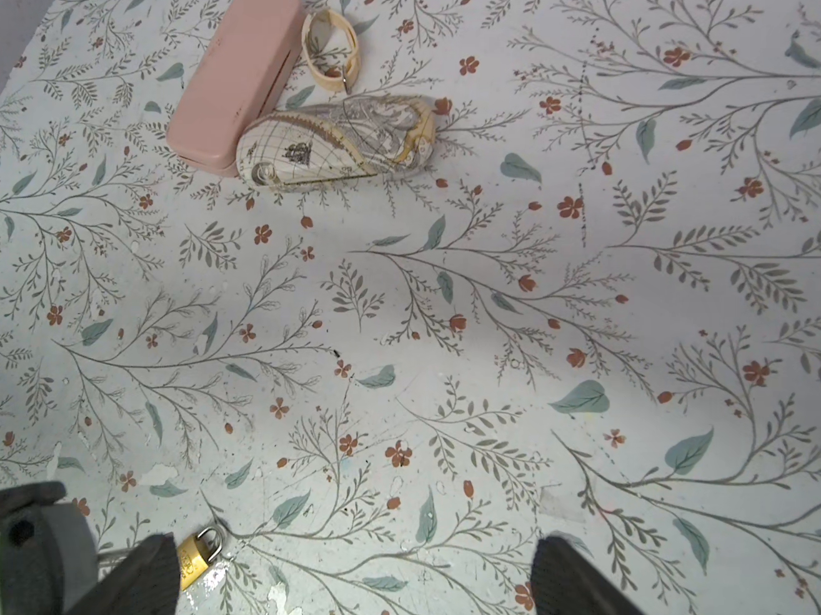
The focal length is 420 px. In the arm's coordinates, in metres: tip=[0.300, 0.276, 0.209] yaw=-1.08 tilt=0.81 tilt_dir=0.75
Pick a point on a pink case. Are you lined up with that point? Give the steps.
Pink case: at (237, 83)
Where the gripper would land, going straight down: (430, 498)
Error right in the picture ≈ -0.138 m
Error up in the picture ≈ 0.308 m
Picture right, in the arm's axes = (cos(yaw), sin(yaw)) = (cos(-1.08), sin(-1.08)) = (0.471, -0.882)
Picture up, in the arm's axes = (-sin(yaw), cos(yaw)) = (0.882, 0.471)
Move = error right × picture right + error up × picture up = -0.138 × (0.471, -0.882) + 0.308 × (0.882, 0.471) = (0.207, 0.267) m
Target = tip + move = (0.300, 0.276) + (0.207, 0.267) = (0.507, 0.543) m
Length of the move = √(0.207² + 0.267²) = 0.338 m
Lined up (within 0.02 m)? 0.338 ≥ 0.02, so no
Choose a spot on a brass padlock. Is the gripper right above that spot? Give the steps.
Brass padlock: at (195, 552)
Where the gripper would land, going straight down: (430, 498)
Error right in the picture ≈ -0.159 m
Error up in the picture ≈ -0.033 m
Picture right, in the arm's axes = (cos(yaw), sin(yaw)) = (cos(-1.08), sin(-1.08)) = (0.471, -0.882)
Picture up, in the arm's axes = (-sin(yaw), cos(yaw)) = (0.882, 0.471)
Move = error right × picture right + error up × picture up = -0.159 × (0.471, -0.882) + (-0.033) × (0.882, 0.471) = (-0.104, 0.125) m
Target = tip + move = (0.300, 0.276) + (-0.104, 0.125) = (0.196, 0.401) m
Length of the move = √((-0.104)² + 0.125²) = 0.163 m
Lined up (within 0.02 m)? 0.163 ≥ 0.02, so no
